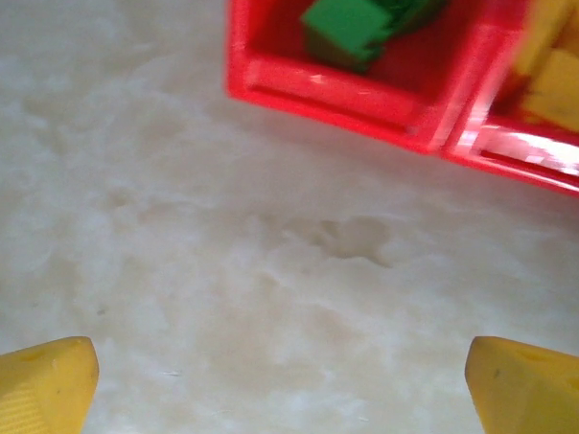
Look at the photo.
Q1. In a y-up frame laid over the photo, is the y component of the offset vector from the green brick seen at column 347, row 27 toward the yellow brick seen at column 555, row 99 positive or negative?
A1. negative

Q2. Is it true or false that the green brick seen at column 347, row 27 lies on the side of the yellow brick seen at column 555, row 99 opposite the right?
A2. true

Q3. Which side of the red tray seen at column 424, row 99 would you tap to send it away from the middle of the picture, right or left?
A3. left

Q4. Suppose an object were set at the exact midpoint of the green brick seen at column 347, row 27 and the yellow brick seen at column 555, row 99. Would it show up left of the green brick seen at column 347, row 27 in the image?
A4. no

